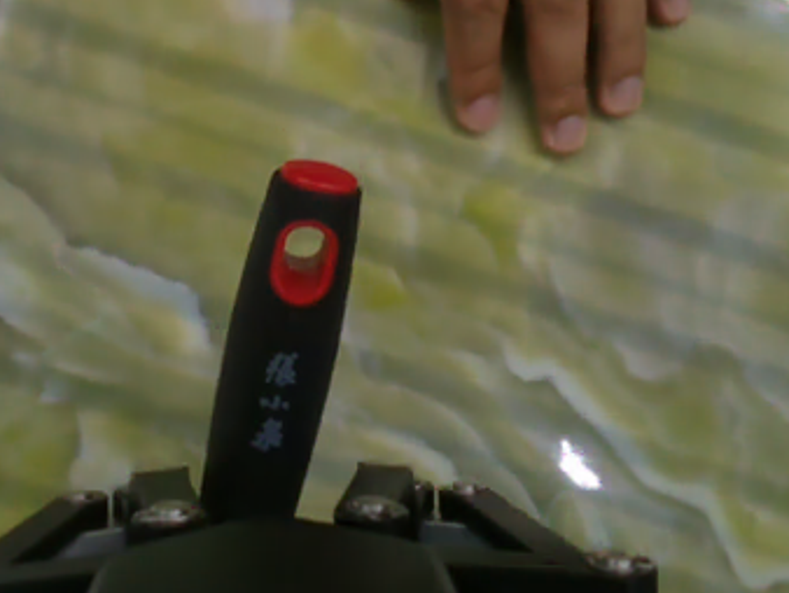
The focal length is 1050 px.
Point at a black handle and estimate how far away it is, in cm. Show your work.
Location: (297, 269)
Endpoints: (230, 334), (335, 356)
Apparent span = √((335 - 230)² + (356 - 334)²) = 107 px
Physical span ≈ 2.4 cm
Distance = focal length · physical span / apparent span = 1050 · 2.4 / 107 = 23.6 cm
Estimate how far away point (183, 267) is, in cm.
37.0
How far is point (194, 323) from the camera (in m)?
0.370
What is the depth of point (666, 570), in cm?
37.9
